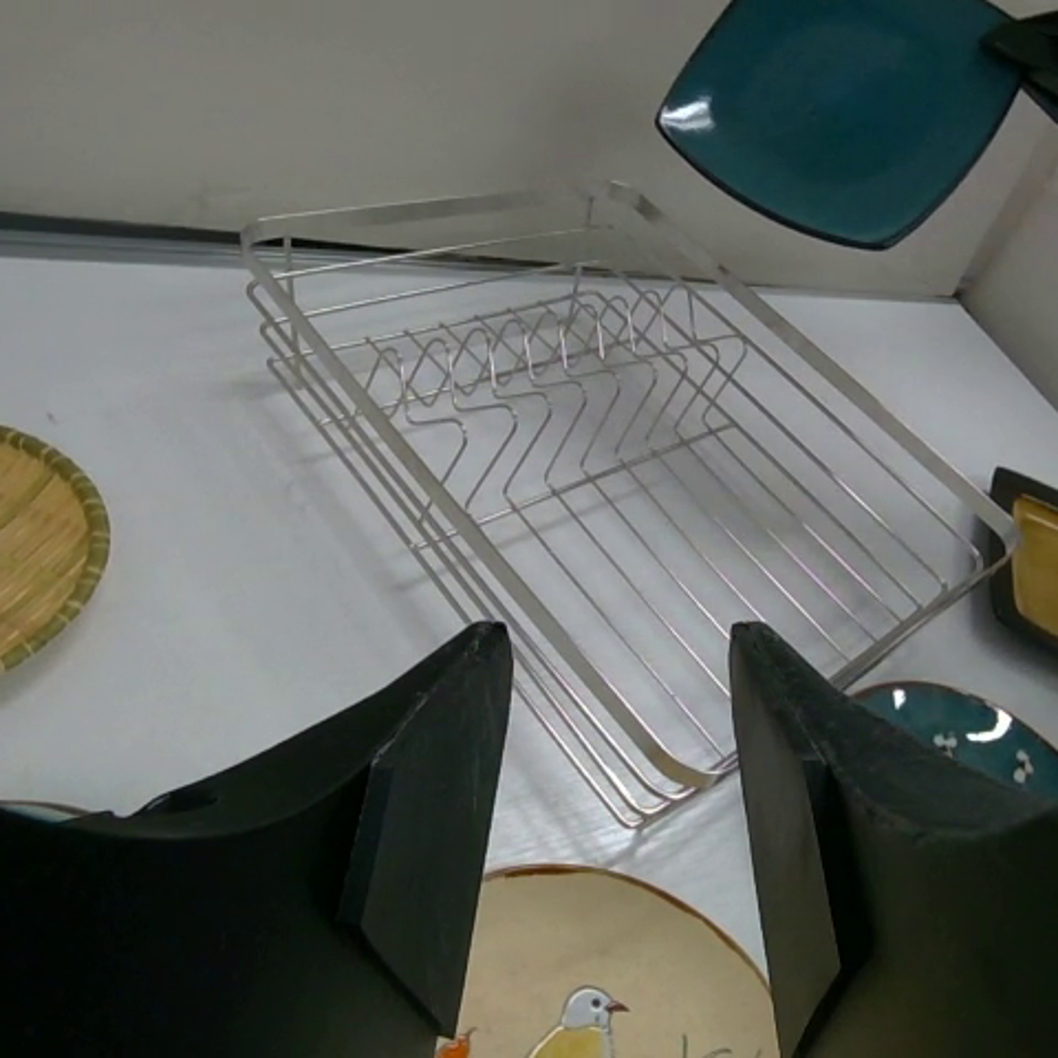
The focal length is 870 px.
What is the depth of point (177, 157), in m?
0.583
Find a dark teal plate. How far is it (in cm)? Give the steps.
Location: (836, 115)
Edges: (657, 124), (999, 124)
Apparent span = 999 - 657 = 342 px
Physical span ≈ 19.8 cm
Depth = focal length × physical span / apparent span = 870 × 19.8 / 342 = 50.4 cm
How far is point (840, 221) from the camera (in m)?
0.496
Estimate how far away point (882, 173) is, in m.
0.501
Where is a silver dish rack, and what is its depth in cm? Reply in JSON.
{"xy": [616, 461], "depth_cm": 61.3}
